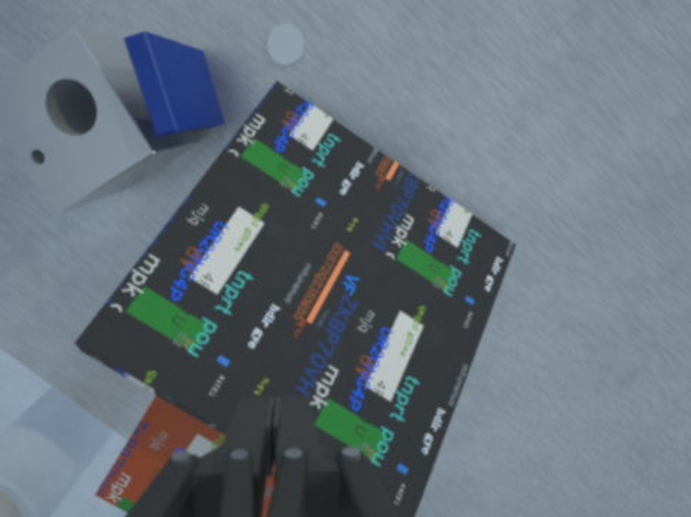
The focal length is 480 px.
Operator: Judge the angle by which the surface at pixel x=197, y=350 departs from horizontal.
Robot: 44 deg
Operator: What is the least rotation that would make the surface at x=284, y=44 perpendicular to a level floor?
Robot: 90 deg
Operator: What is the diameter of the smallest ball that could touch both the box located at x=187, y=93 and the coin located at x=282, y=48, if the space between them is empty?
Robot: 0.038 meters
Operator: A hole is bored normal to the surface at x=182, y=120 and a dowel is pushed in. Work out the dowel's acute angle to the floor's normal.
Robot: 90 deg
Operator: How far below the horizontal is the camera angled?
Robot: 73 deg
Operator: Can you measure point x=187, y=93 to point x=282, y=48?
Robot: 0.073 meters
